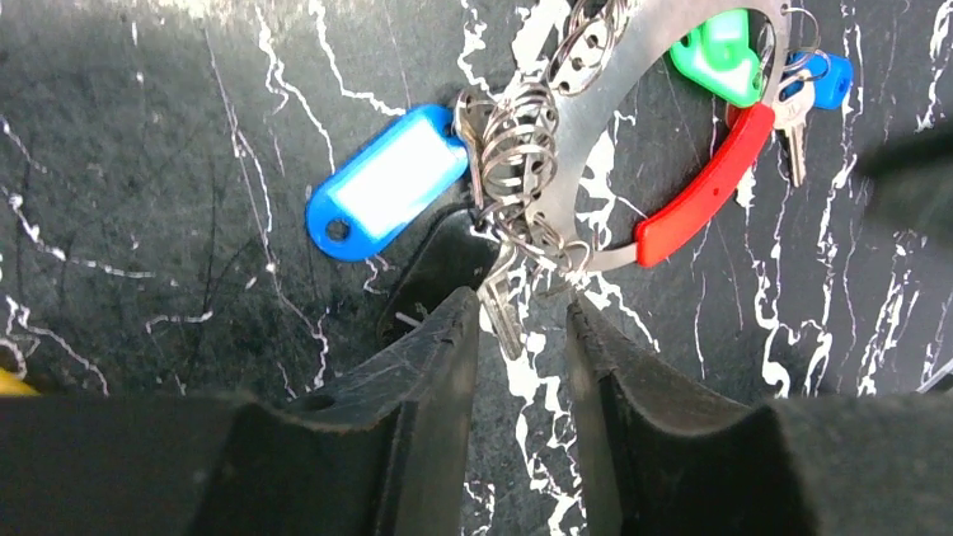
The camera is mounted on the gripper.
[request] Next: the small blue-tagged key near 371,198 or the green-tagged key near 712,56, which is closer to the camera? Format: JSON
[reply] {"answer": "small blue-tagged key"}
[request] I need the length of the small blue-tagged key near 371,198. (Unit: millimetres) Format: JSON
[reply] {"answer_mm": 44}
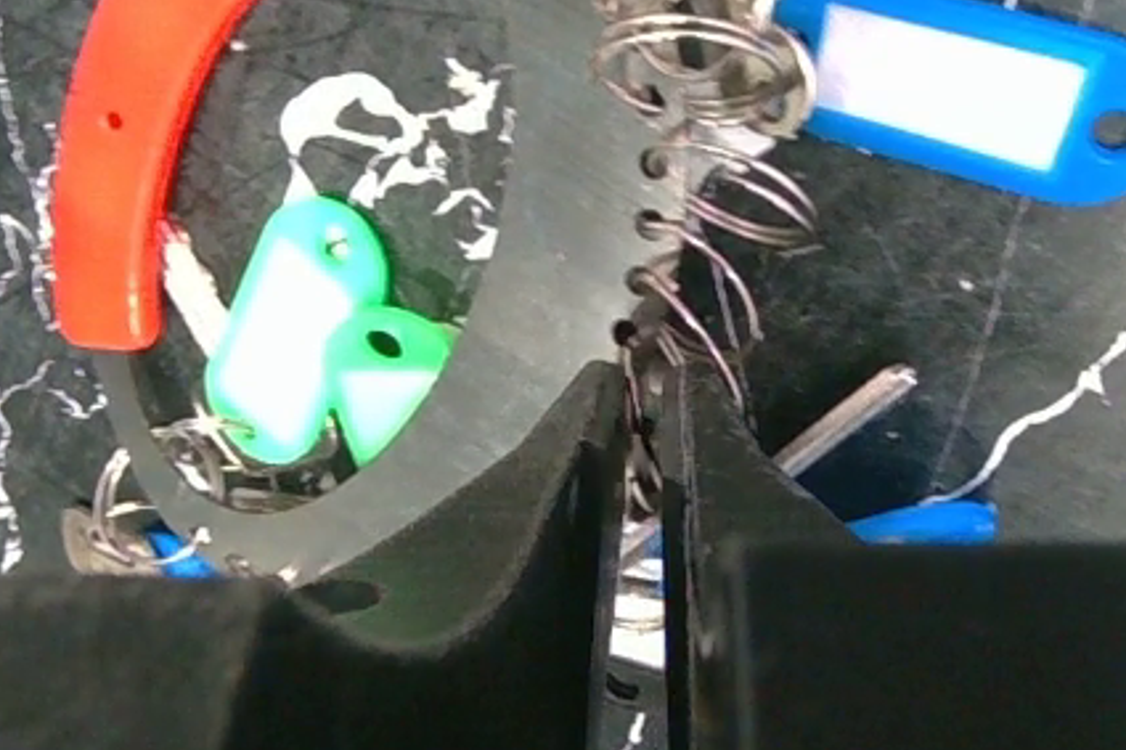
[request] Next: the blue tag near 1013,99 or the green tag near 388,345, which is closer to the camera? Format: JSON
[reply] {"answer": "blue tag"}
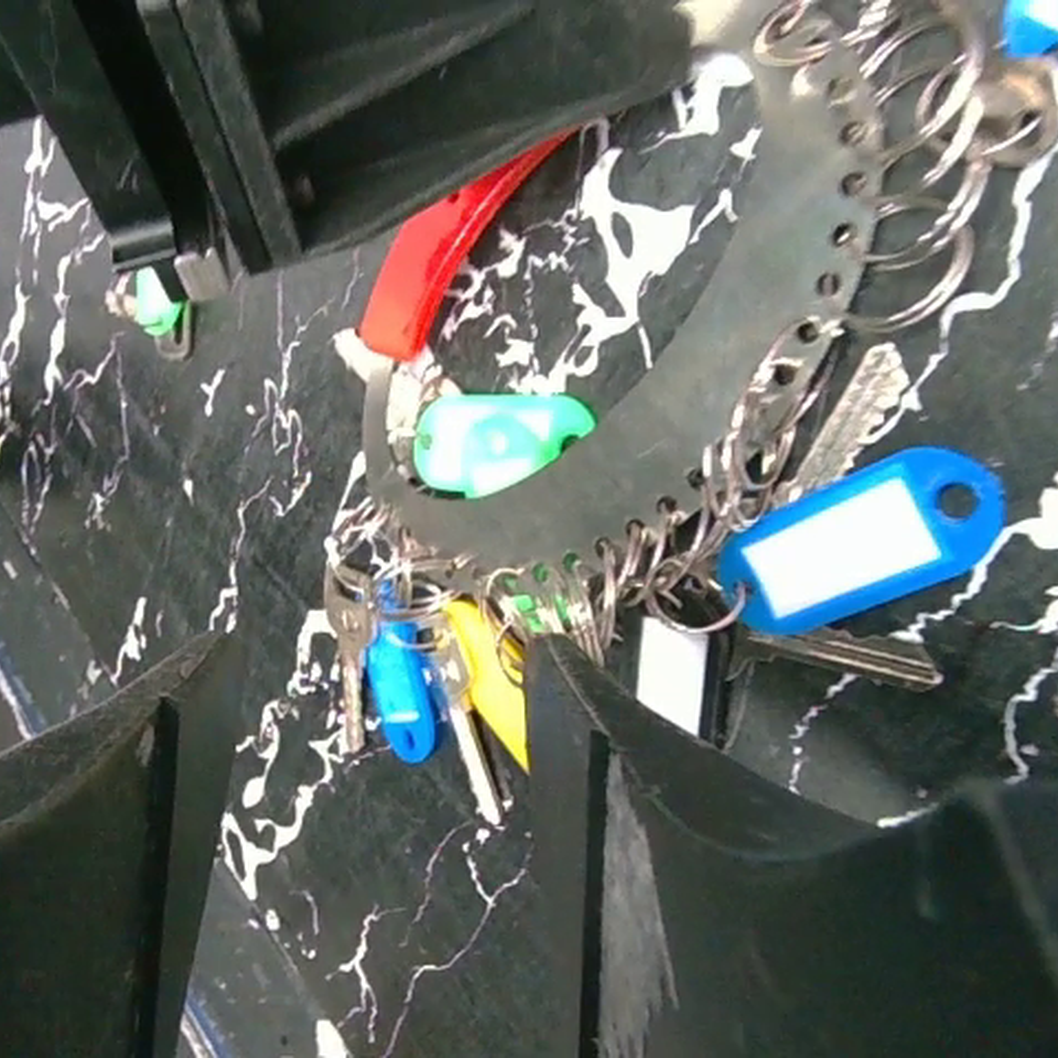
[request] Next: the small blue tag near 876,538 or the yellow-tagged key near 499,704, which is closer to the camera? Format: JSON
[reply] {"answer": "small blue tag"}
